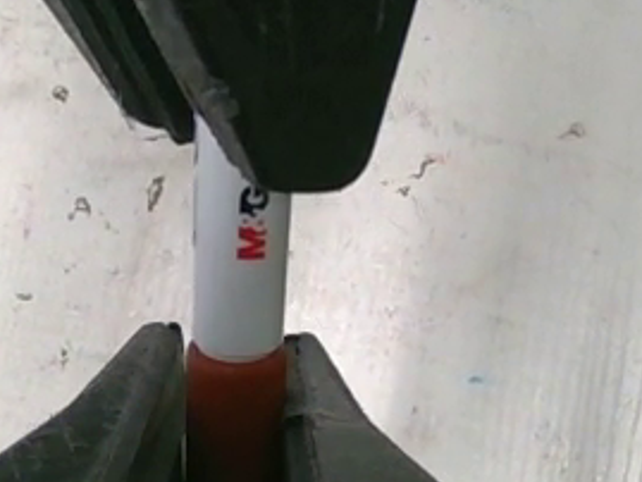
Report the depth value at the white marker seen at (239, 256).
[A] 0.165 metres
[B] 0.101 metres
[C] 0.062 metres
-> B
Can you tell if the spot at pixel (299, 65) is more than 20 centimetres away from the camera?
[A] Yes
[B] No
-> B
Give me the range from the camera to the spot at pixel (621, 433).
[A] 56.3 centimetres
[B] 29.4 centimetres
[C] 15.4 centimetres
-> B
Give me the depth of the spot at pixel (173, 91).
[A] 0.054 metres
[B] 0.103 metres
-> B
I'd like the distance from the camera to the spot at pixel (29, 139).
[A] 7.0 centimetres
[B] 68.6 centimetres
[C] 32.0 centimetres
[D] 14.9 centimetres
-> C
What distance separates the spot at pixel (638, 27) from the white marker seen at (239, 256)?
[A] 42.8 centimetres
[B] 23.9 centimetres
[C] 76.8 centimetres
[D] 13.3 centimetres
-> B
